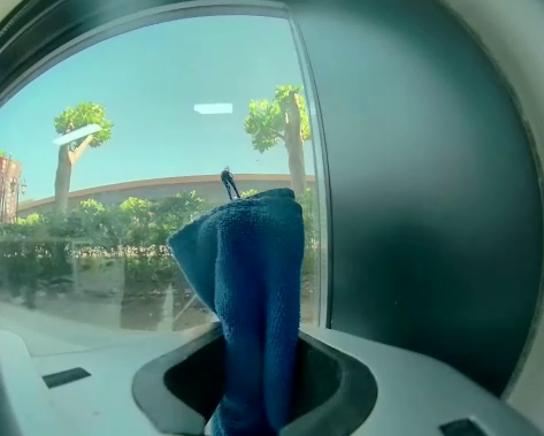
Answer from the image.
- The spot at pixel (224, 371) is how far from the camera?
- About 6.6 cm
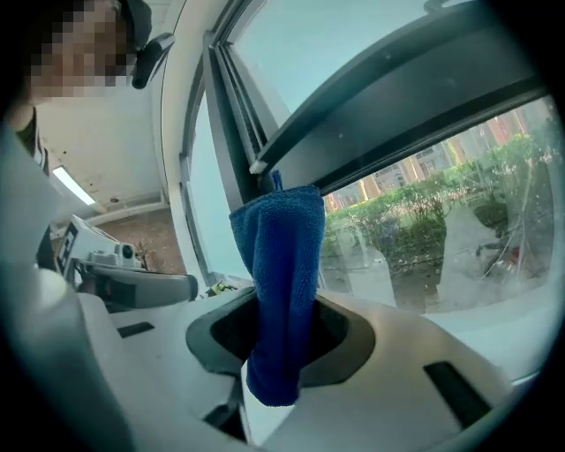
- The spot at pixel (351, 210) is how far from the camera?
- About 24.0 cm
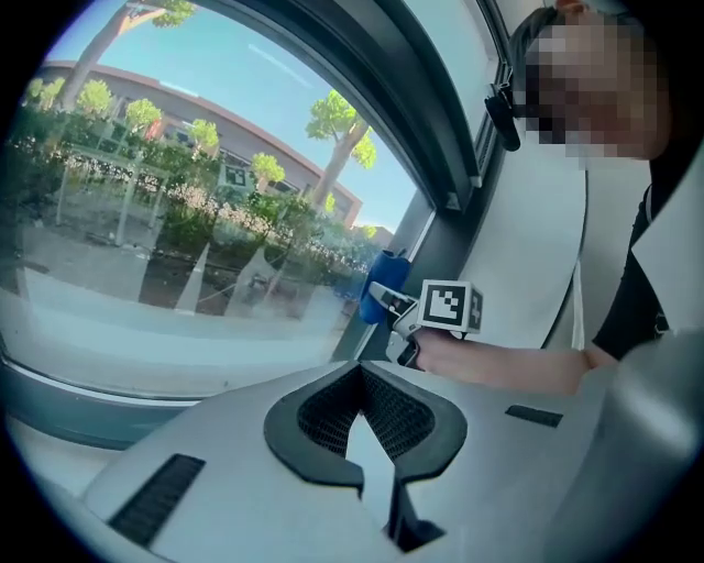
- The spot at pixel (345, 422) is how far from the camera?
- About 8.5 cm
